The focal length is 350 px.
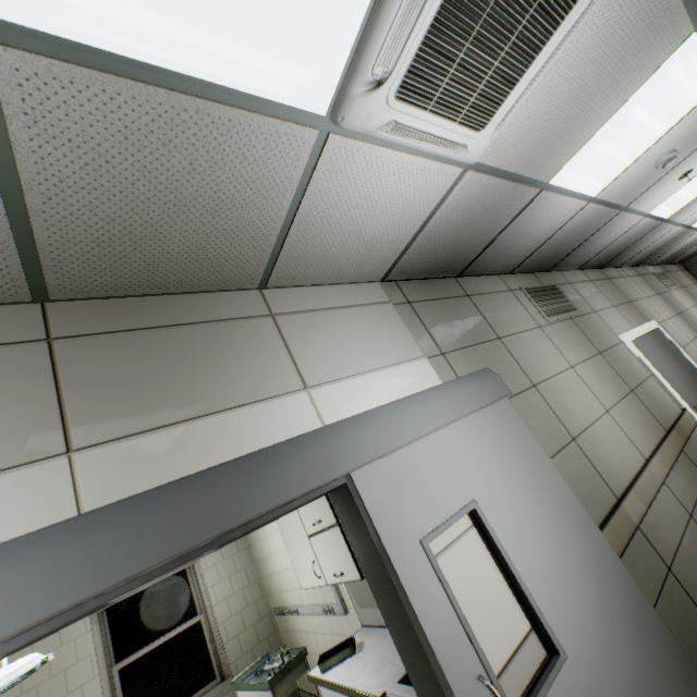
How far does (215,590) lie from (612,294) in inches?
295

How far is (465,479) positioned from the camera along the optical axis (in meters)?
1.90

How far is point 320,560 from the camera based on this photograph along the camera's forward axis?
114 inches

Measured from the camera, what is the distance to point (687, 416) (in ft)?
12.8

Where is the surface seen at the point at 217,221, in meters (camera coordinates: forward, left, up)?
(1.54, 0.58, 0.56)

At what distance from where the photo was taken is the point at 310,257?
6.72 feet

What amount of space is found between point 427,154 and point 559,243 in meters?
2.78

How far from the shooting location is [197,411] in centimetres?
154

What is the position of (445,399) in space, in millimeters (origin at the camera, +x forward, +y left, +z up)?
(2119, -593, -308)

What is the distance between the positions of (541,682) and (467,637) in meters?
0.40

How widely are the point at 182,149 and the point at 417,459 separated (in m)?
1.70

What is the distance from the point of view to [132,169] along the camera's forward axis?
3.93 feet

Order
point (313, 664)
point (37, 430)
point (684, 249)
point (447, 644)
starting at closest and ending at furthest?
1. point (37, 430)
2. point (447, 644)
3. point (313, 664)
4. point (684, 249)

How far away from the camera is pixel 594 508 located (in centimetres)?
239

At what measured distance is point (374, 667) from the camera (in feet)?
8.15

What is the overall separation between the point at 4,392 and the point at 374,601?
317cm

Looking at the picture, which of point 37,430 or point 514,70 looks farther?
point 514,70

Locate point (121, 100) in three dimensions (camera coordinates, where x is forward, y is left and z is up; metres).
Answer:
(1.03, 0.67, 0.73)

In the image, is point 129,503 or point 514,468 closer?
point 129,503

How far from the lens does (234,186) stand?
1.43 m

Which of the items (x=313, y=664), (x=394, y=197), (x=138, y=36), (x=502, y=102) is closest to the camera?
(x=138, y=36)

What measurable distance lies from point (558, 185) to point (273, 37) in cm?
248
